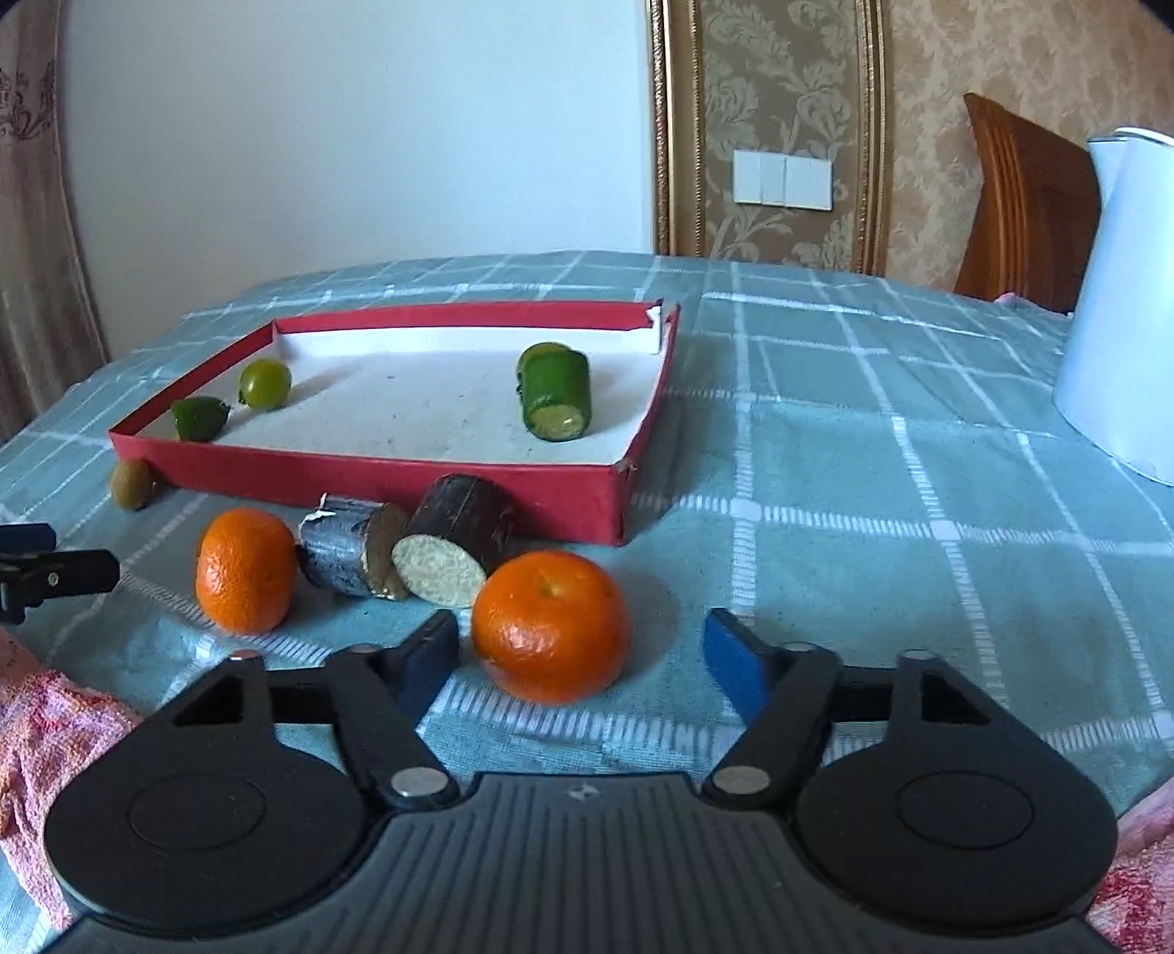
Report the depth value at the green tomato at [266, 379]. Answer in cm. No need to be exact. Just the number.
29
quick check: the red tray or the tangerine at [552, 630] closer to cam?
tangerine
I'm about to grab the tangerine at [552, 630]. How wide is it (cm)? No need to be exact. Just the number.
4
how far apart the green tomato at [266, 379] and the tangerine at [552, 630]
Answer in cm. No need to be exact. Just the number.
27
